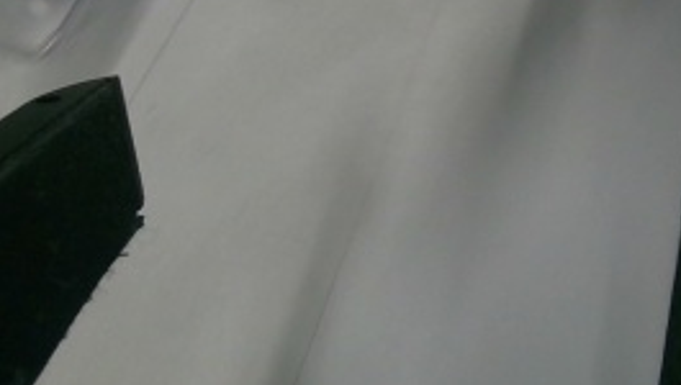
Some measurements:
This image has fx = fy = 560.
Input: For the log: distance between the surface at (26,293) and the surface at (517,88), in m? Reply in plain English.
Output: In the real scene, the surface at (26,293) and the surface at (517,88) are separated by 0.180 meters, point to point.
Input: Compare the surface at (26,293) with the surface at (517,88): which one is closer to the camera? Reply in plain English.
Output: Of the surface at (517,88) and the surface at (26,293), the one nearer the lens is the surface at (26,293).
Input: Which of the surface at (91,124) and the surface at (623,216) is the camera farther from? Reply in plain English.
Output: As for the surface at (91,124) and the surface at (623,216), the farther away is the surface at (623,216).
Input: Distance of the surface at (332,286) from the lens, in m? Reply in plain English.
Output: Measured from the camera, the surface at (332,286) is 0.182 meters away.
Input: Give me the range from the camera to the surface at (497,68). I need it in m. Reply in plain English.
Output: The camera is separated from the surface at (497,68) by 0.208 meters.
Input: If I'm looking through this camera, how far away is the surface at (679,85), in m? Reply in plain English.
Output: The estimated depth of the surface at (679,85) from the camera is 0.207 meters.
